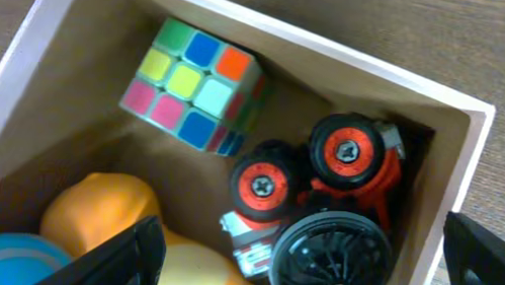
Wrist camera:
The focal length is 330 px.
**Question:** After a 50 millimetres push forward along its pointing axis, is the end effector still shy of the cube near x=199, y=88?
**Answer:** yes

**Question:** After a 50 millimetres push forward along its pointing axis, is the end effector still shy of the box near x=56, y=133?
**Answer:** yes

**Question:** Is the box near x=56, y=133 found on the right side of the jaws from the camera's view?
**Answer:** no

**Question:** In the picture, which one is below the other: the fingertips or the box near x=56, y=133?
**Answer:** the fingertips

